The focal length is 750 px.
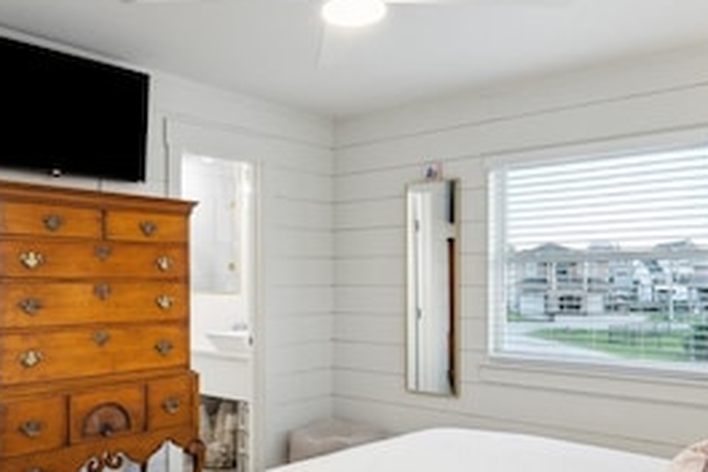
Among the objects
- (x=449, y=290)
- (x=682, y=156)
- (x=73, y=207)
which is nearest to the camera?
(x=73, y=207)

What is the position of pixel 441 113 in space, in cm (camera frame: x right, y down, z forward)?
(51, -73, 454)

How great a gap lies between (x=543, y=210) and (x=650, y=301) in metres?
0.75

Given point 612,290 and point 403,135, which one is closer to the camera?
point 612,290

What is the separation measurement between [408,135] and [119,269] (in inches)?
83.7

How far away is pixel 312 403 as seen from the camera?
4.81 m

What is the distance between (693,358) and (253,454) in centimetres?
247

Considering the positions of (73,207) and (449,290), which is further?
(449,290)

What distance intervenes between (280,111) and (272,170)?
38cm

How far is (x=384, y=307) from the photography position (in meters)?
4.74

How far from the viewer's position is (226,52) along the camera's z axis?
3.64 metres

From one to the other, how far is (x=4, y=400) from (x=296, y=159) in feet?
8.19

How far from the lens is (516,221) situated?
432cm

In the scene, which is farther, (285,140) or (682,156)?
(285,140)

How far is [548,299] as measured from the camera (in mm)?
4173

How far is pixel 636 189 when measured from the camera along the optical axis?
3882 mm

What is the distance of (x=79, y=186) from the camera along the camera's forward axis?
3589mm

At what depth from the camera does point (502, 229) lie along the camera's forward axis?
4366mm

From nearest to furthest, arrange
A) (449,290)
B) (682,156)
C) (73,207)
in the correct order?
1. (73,207)
2. (682,156)
3. (449,290)

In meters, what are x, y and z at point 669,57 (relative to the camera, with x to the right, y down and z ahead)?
(1.50, -0.85, 3.74)

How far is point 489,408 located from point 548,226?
1.07 metres

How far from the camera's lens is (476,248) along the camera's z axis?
440 cm

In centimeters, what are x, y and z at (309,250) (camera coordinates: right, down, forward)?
(-30, 10, 487)
